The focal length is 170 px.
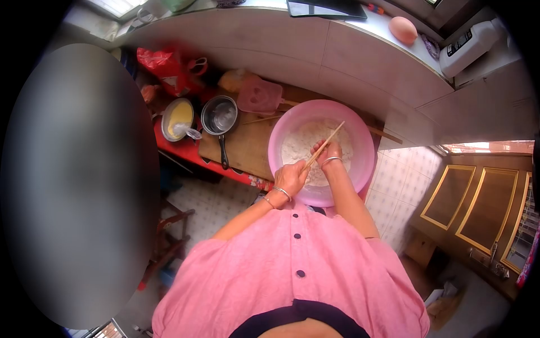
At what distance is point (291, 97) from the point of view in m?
0.65

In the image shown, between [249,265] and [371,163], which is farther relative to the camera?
[371,163]

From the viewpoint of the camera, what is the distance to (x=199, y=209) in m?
1.50

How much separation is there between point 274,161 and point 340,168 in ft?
0.67

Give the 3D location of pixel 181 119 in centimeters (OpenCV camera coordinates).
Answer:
(-49.4, -26.2, 72.2)

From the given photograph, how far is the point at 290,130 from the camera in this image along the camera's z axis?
0.59 m

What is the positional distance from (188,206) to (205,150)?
109.2 cm

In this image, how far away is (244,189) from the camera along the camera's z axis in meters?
1.43

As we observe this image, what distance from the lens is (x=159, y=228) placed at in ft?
3.43

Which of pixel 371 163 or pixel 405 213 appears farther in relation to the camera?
pixel 405 213

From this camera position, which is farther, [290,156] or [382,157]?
[382,157]

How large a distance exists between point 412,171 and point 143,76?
2.14 metres

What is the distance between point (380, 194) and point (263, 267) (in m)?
1.41

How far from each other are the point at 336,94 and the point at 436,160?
157.2 cm

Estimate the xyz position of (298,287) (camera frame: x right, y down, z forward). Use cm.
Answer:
(2.0, 13.9, 17.8)

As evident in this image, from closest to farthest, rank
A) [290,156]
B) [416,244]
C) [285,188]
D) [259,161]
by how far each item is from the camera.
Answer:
[285,188], [290,156], [259,161], [416,244]

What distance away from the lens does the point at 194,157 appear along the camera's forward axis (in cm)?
74.4

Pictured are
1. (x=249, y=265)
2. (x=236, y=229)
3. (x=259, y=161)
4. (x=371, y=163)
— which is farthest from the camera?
(x=259, y=161)

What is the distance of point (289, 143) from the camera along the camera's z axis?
60.1 cm

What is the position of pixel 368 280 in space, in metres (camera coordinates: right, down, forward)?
(0.119, 0.149, 0.184)

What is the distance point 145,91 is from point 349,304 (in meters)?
1.00

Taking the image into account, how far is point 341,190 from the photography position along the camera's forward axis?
1.368 ft

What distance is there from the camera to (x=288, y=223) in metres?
0.34
